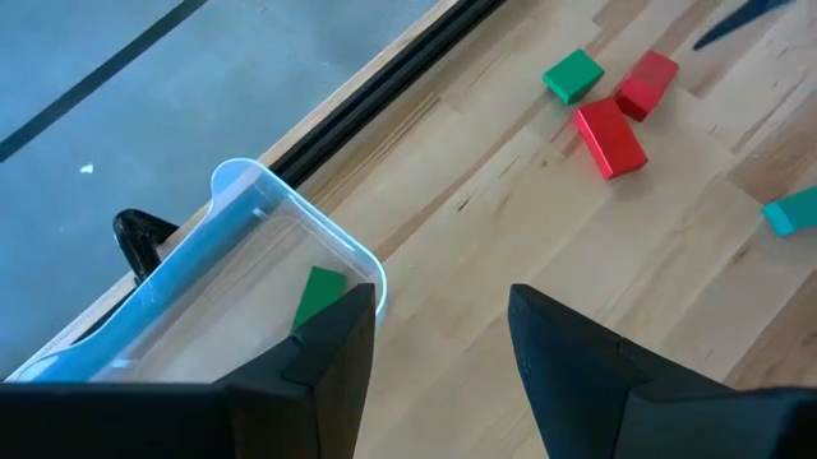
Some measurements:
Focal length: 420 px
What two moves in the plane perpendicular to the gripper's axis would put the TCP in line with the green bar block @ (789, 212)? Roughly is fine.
The in-plane displacement from the gripper axis to the green bar block @ (789, 212) amounts to 0.26 meters right and 0.03 meters down.

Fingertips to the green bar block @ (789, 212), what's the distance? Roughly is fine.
The green bar block @ (789, 212) is 0.32 meters away.

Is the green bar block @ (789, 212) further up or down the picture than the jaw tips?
In the picture, the green bar block @ (789, 212) appears further up.

